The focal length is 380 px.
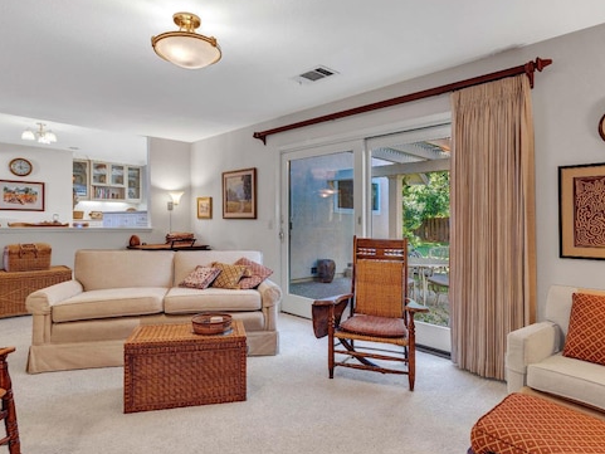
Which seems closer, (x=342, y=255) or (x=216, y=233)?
(x=342, y=255)

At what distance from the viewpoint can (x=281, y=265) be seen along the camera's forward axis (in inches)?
194

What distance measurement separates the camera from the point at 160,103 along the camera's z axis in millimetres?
4375

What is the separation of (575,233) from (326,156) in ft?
8.56

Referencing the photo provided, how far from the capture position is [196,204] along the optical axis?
6390 millimetres

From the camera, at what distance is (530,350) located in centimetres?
212

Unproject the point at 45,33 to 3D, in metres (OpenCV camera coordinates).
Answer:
(-1.81, -1.37, 2.67)

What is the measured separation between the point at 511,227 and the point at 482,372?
114 centimetres

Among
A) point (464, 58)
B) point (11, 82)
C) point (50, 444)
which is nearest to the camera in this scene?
point (50, 444)

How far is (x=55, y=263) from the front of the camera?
538 cm

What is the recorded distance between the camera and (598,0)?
2167 millimetres

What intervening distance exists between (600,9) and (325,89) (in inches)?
90.1

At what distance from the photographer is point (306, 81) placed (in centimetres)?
363

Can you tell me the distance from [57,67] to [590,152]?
14.0 feet

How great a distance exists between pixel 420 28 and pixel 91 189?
8471mm

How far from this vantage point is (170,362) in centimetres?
247

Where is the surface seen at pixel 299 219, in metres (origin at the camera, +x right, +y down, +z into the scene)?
(-0.03, -0.10, 4.79)

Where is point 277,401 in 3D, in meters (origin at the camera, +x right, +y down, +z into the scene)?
(-0.16, 1.15, 2.56)

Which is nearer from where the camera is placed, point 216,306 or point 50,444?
point 50,444

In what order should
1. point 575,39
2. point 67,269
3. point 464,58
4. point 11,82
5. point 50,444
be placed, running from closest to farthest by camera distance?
1. point 50,444
2. point 575,39
3. point 464,58
4. point 11,82
5. point 67,269

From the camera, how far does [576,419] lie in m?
1.52

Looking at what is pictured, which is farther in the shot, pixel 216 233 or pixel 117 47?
pixel 216 233

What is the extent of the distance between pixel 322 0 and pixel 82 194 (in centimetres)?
828
